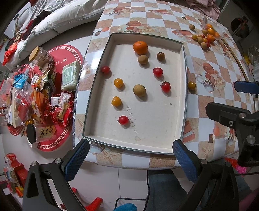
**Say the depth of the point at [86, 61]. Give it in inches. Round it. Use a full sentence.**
The depth of the point at [86, 61] is 10 in.

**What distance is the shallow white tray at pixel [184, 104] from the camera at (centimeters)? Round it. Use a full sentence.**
The distance from the camera to the shallow white tray at pixel [184, 104] is 20 cm.

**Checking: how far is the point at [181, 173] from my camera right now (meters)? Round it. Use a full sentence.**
The depth of the point at [181, 173] is 0.71 m.

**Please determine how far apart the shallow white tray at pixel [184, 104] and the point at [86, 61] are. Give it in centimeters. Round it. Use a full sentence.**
The vector from the shallow white tray at pixel [184, 104] to the point at [86, 61] has a length of 29 cm.

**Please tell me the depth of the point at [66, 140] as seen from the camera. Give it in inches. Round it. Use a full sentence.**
From the viewpoint of this photo, the point at [66, 140] is 17 in away.

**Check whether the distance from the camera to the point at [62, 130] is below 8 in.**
Nope

